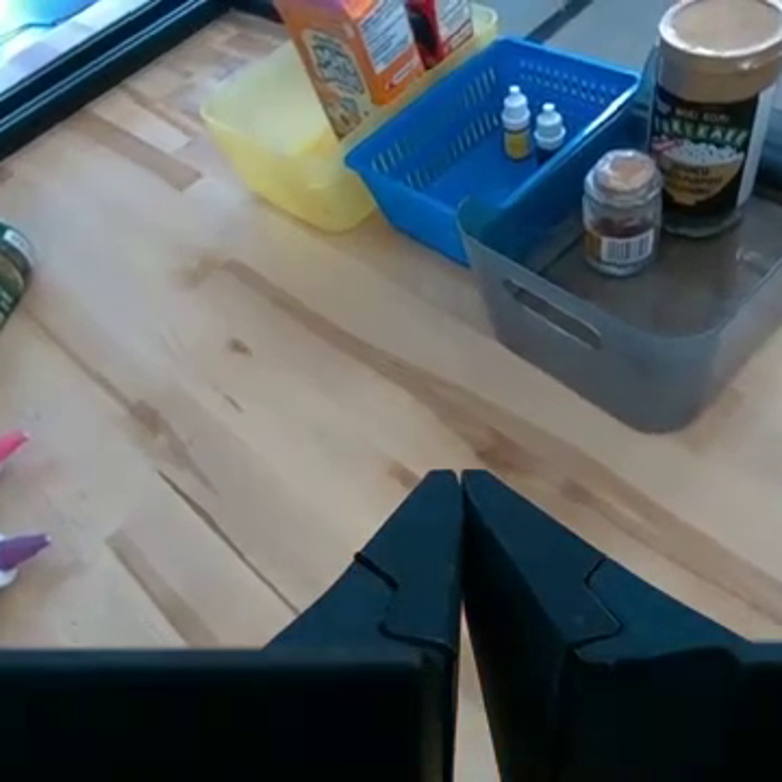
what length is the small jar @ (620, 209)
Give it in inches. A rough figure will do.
about 3 inches
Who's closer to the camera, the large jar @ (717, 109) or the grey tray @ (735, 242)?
the large jar
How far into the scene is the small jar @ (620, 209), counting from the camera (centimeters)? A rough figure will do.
about 36 centimeters
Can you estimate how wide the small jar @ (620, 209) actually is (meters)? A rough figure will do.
about 0.04 meters
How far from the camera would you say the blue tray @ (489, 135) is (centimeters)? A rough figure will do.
about 49 centimeters
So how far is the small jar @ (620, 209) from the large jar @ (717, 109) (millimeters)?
about 63 millimeters
